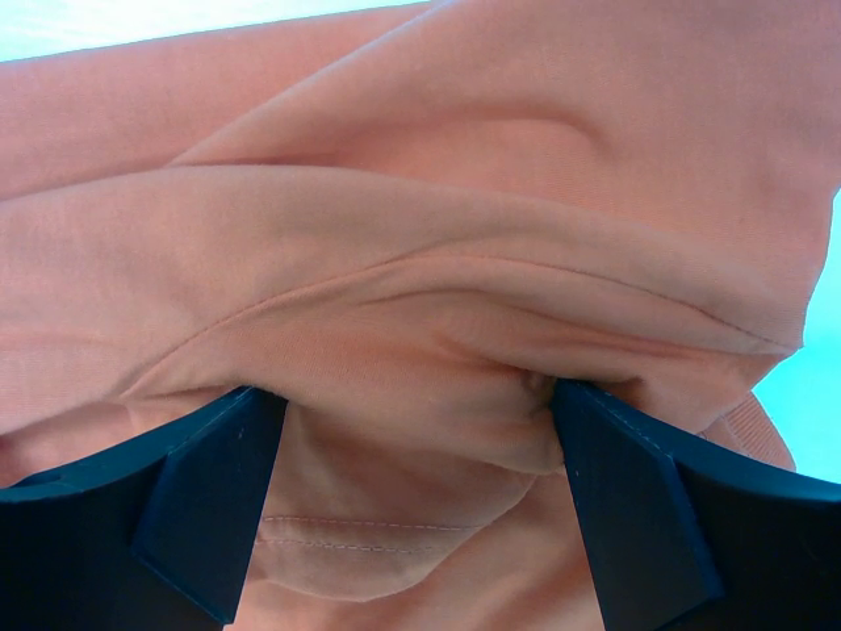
(1) Lateral shift needed to align the end effector with the cloth at (408, 216)?
Solution: left: 0.2 centimetres
(2) What is the projected distance from the fingertips to the cloth at (408, 216) along the approach direction?
Solution: 1.4 centimetres
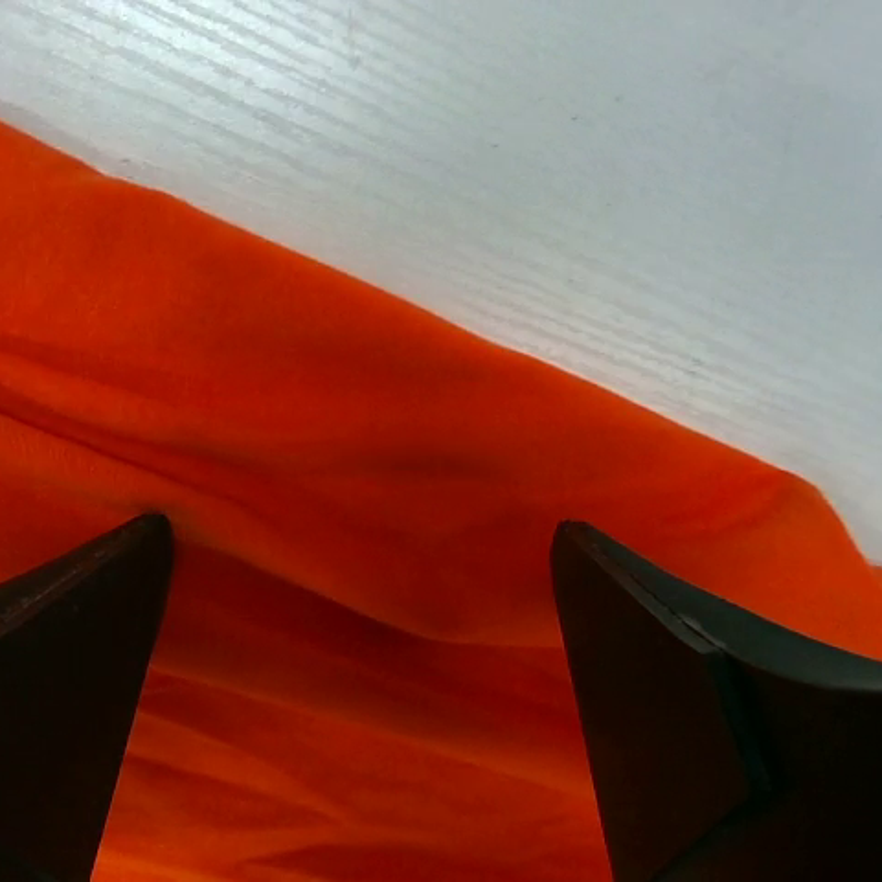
(3) Lateral shift needed to align the end effector with the orange-red cloth at (50, 353)?
Solution: left: 5.9 centimetres
(4) What is the projected distance from the fingertips to the orange-red cloth at (50, 353) along the approach direction?
Solution: 2.0 centimetres
